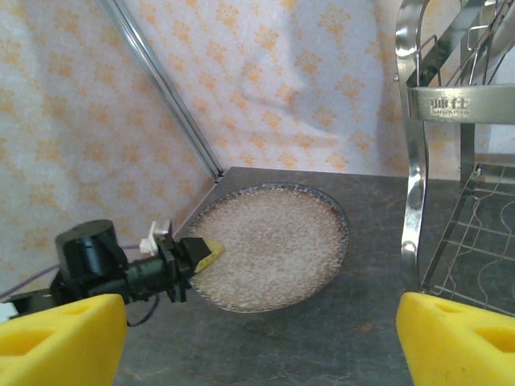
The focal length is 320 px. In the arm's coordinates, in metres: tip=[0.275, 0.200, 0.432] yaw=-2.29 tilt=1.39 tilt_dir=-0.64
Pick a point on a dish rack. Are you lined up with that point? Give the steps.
Dish rack: at (459, 104)
Spot straight below the gripper: below the image
Offset right in the image ~ 0.132 m
Offset up in the image ~ 0.166 m
Image right, in the arm's axes = (cos(yaw), sin(yaw)) = (cos(-2.29), sin(-2.29)) = (-0.659, -0.752)
Image up, in the arm's axes = (-sin(yaw), cos(yaw)) = (0.752, -0.659)
Move = offset right * image right + offset up * image up = 0.132 * (-0.659, -0.752) + 0.166 * (0.752, -0.659) = (0.038, -0.209) m
New position = tip + move = (0.275, 0.200) + (0.038, -0.209) = (0.313, -0.009) m
Distance to move = sqrt(0.038**2 + (-0.209)**2) = 0.212 m
Lined up (within 0.02 m)? 0.212 >= 0.02, so no
